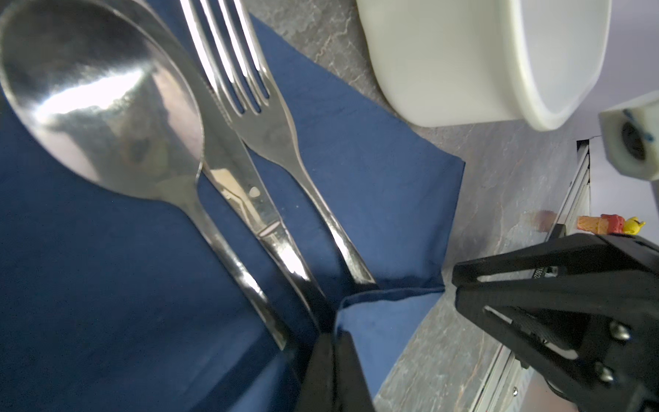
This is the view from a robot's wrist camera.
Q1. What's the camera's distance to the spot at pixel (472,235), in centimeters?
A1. Close to 20.5 centimeters.

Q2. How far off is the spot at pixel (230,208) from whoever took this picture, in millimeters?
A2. Roughly 88 millimeters.

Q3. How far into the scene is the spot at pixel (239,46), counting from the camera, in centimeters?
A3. Its depth is about 8.6 centimeters.

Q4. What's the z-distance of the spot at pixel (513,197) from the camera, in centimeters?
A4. Depth: 25.4 centimeters.

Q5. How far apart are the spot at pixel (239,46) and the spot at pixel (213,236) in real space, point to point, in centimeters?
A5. 6.2 centimeters or so.

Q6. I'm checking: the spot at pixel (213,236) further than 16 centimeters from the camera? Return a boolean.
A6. false

